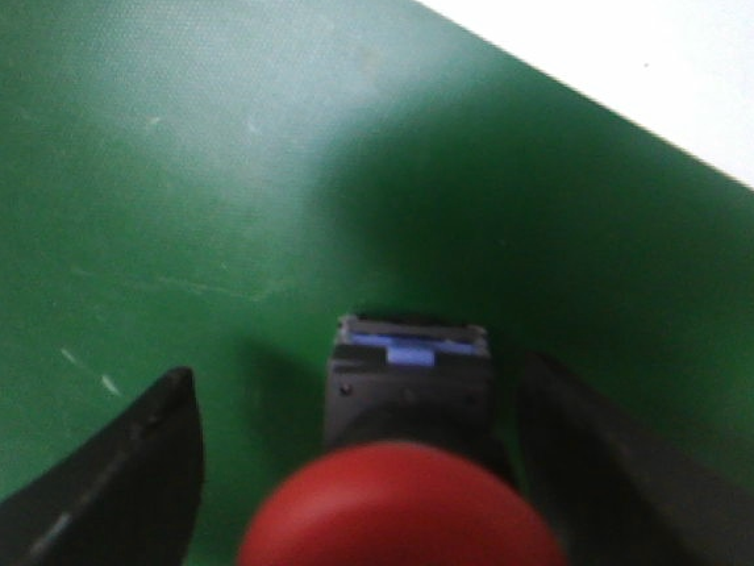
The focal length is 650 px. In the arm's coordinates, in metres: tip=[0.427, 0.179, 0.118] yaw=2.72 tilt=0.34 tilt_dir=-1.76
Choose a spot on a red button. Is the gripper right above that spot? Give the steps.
Red button: pixel (409, 514)
Spot straight below the gripper: (369, 413)
Offset right in the picture ≈ 0.008 m
Offset up in the picture ≈ 0.000 m
Picture right, in the arm's axes = (cos(yaw), sin(yaw)) = (cos(2.72), sin(2.72)) = (-0.912, 0.409)
Picture up, in the arm's axes = (-sin(yaw), cos(yaw)) = (-0.409, -0.912)
Move = offset right × picture right + offset up × picture up = 0.008 × (-0.912, 0.409) + 0.000 × (-0.409, -0.912) = (-0.007, 0.003) m
Goal = tip + move = (0.427, 0.179) + (-0.007, 0.003) = (0.420, 0.182) m
Length of the move = √((-0.007)² + 0.003²) = 0.008 m
Lined up (within 0.02 m)? 0.008 < 0.02, so yes
